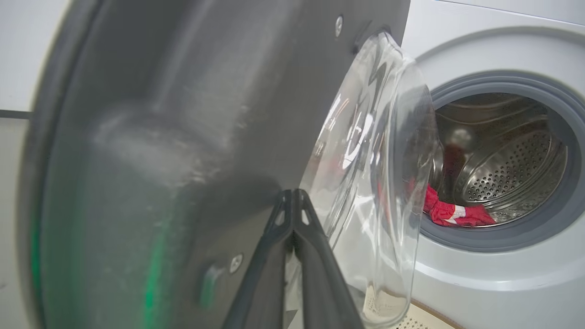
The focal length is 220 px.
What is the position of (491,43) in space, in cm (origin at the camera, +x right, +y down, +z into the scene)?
(29.4, -17.2, 31.0)

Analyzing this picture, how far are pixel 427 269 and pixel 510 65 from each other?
41.3cm

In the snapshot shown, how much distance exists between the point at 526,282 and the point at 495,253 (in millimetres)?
68

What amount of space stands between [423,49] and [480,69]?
3.56 inches

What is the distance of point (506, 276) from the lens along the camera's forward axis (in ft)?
1.311

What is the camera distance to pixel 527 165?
554 millimetres

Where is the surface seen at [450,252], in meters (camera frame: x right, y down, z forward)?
(0.329, 0.191, 0.447)

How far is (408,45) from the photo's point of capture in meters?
0.357

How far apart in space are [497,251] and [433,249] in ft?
0.357

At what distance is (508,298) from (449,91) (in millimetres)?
407

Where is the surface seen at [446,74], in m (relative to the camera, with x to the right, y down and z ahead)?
(0.256, -0.141, 0.357)

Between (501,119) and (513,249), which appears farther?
(501,119)

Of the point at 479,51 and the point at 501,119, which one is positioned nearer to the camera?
the point at 479,51

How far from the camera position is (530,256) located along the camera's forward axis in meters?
0.375

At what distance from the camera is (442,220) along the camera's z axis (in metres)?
0.476

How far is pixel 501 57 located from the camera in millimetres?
311

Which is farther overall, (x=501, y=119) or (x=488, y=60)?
(x=501, y=119)

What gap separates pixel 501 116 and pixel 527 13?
13.81 inches

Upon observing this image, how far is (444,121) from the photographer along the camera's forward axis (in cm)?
63.0

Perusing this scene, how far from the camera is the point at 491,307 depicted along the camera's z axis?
41.4 cm

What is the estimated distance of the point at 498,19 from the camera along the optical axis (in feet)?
0.970
